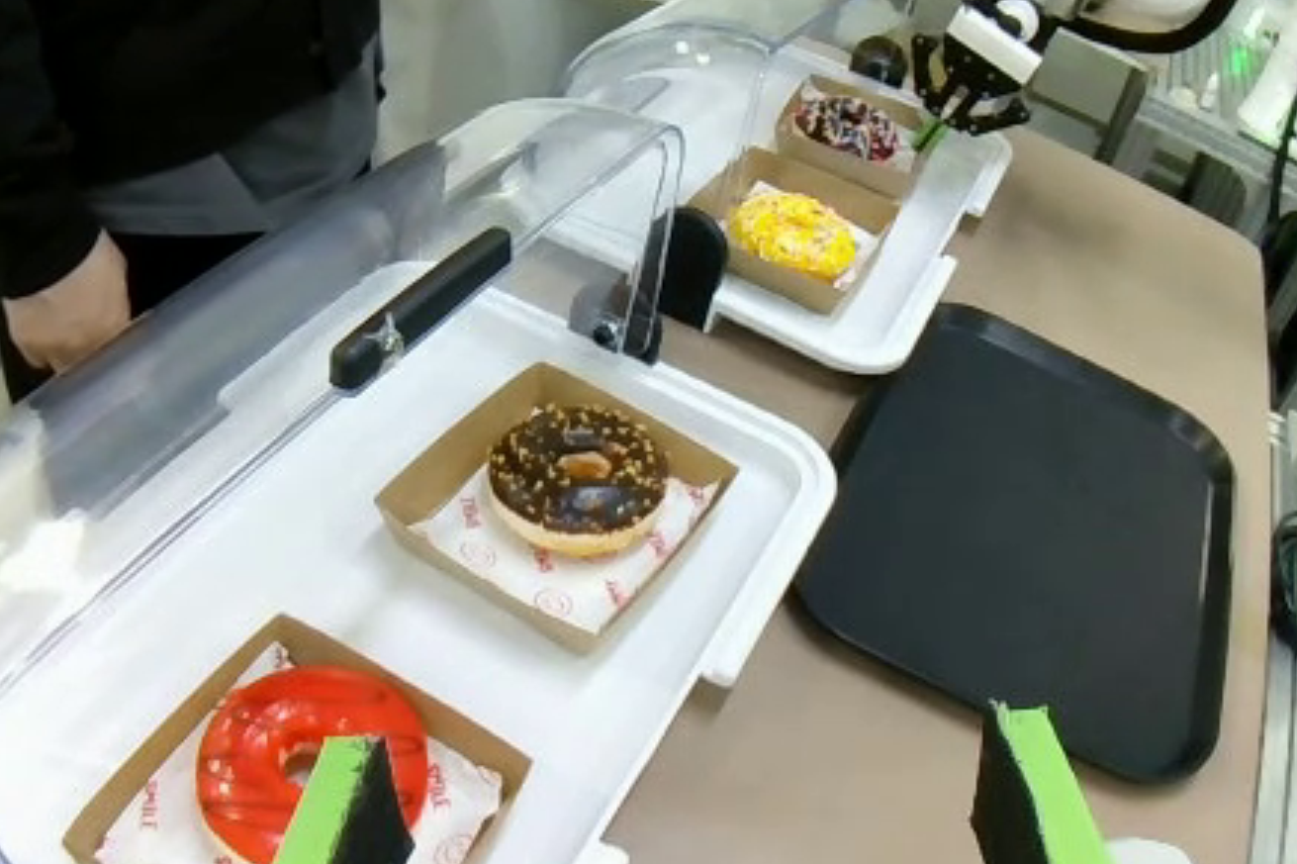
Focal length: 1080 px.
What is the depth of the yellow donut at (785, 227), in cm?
77.4
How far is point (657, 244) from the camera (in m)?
0.583
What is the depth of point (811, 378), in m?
0.682
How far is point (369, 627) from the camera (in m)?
0.482
